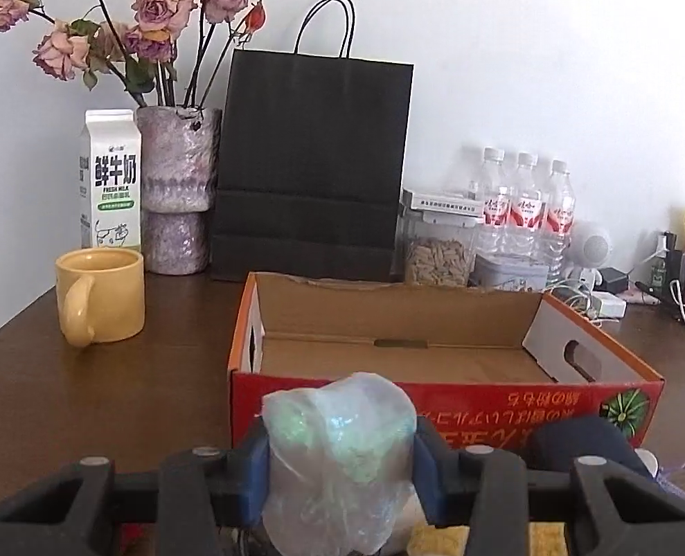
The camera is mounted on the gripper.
**Question:** Guess how far the spot at [605, 500] is from the lens. No need to be exact. Say it as you would aloud.
**Answer:** eight centimetres

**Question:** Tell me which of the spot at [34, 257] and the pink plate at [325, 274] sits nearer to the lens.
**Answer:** not in view

**Question:** Estimate how far the spot at [368, 120] lies from the open red cardboard box at [445, 408] in the physical scene. No need to be exact. Say it as you would aloud.
**Answer:** forty-seven centimetres

**Question:** How far from the camera would you say the yellow mug is? No need to be exact. Say it as you would aloud.
**Answer:** forty-six centimetres

